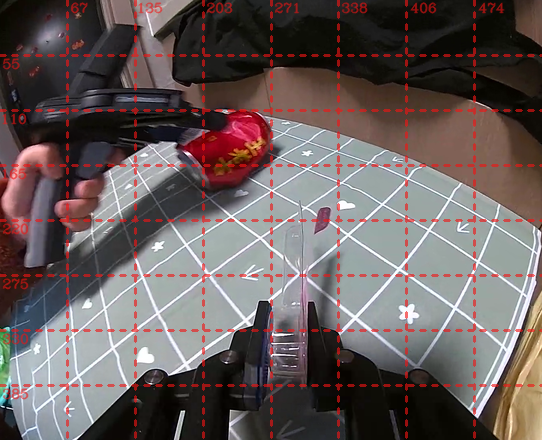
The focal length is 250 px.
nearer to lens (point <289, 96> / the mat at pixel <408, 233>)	mat at pixel <408, 233>
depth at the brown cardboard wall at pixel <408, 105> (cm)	22
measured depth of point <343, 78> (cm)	27
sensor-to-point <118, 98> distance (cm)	13
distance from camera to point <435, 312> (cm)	12
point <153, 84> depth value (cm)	66
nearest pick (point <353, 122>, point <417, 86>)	point <417, 86>
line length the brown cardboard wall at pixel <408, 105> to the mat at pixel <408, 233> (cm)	15
